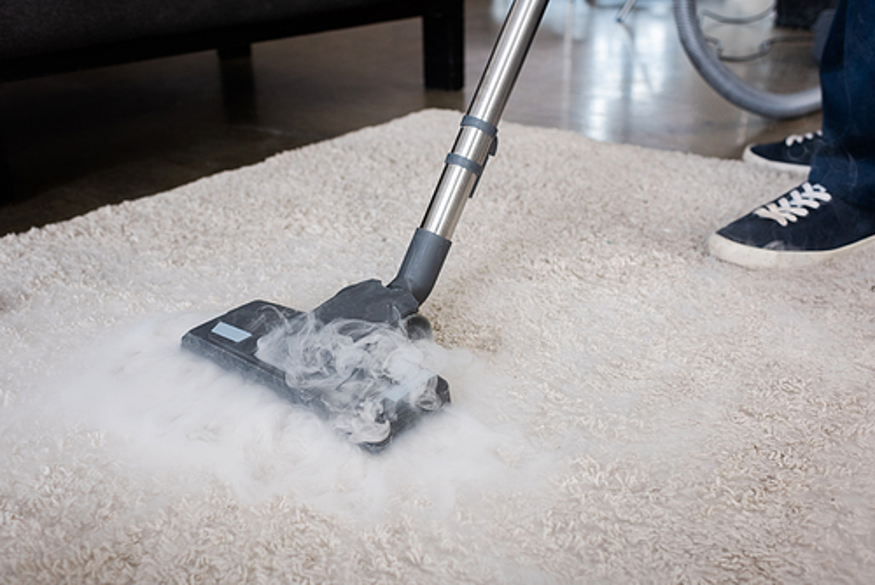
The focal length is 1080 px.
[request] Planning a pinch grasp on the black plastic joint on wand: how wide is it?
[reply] 36 mm
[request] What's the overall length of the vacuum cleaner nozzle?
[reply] 235 mm
